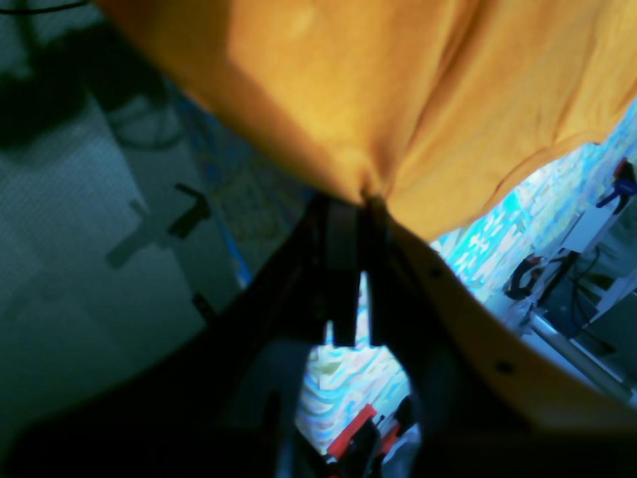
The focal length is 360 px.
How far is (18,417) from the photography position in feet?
3.536

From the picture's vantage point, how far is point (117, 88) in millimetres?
770

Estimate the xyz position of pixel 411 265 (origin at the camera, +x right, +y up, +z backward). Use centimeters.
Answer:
(2.2, -0.6, -8.2)

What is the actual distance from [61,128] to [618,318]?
1.424 m

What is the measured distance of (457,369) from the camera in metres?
0.060

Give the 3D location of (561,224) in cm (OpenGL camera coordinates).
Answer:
(39.1, 2.4, -54.8)

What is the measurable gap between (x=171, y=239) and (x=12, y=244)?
1.089 feet

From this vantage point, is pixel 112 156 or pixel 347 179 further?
pixel 112 156

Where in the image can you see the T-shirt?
(432, 99)

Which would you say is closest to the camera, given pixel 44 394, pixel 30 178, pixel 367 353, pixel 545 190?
pixel 367 353

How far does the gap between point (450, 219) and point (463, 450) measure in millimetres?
160

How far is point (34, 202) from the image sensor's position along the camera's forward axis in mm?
798

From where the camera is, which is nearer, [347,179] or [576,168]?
[347,179]

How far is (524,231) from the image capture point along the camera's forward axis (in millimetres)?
373

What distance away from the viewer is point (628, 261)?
82.40 inches

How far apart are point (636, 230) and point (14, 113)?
2.800m

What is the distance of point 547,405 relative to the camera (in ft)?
0.161

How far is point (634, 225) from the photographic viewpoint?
6.607ft
